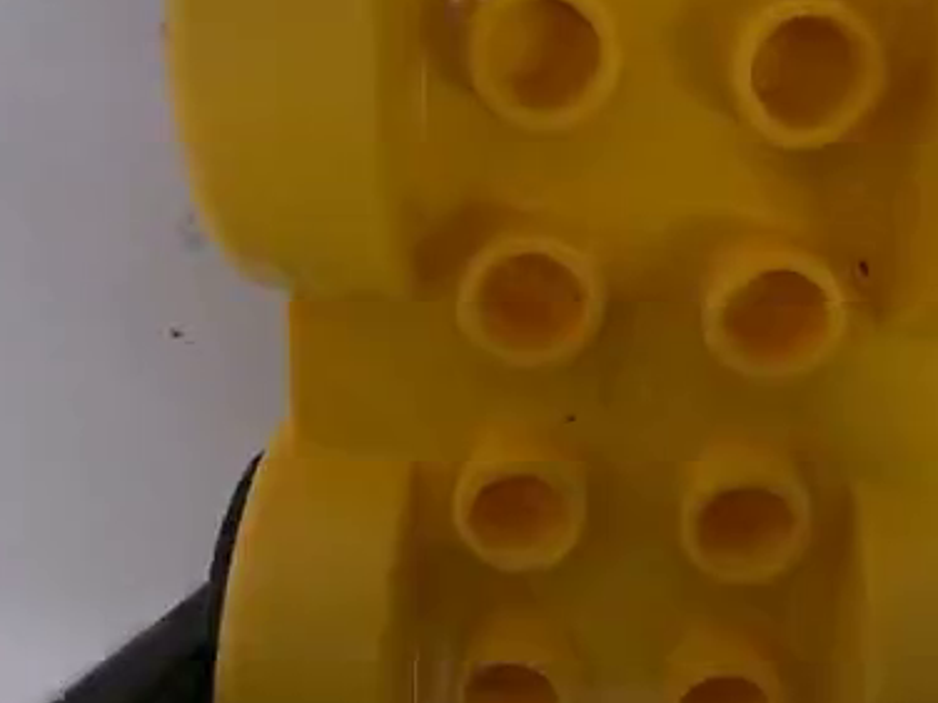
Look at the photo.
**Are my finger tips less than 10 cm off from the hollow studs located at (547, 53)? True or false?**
true

